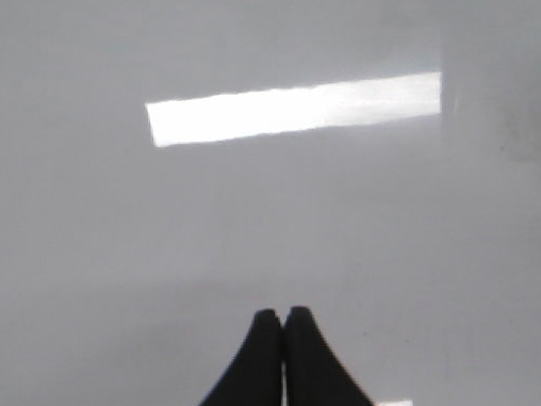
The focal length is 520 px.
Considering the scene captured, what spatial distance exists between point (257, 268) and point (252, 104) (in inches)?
2.68

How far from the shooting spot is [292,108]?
0.701 feet

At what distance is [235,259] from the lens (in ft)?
0.64

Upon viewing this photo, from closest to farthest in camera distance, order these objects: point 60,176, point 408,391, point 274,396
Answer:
point 274,396
point 408,391
point 60,176

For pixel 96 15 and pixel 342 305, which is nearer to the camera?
pixel 342 305

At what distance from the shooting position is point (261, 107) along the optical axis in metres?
0.21

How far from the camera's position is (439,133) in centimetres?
21.0

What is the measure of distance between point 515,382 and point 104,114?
0.18m

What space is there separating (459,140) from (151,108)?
12.6 centimetres

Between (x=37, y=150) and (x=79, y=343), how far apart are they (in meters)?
0.08

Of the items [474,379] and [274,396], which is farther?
[474,379]

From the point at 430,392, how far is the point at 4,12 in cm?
23.3

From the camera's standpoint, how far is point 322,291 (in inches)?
7.52

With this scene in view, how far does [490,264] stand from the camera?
19.2cm

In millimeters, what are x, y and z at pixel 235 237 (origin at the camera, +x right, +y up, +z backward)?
(-13, -13, -198)

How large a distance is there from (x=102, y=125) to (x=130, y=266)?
0.06 m

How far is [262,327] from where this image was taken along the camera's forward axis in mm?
102

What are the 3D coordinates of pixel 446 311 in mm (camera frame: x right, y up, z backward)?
(64, -39, -188)

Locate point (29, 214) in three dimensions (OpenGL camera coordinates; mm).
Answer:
(-93, -5, -204)

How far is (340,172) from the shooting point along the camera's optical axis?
8.09 inches

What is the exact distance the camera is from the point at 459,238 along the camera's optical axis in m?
0.20

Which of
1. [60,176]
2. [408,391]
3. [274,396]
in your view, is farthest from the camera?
[60,176]

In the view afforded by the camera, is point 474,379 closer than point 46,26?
Yes
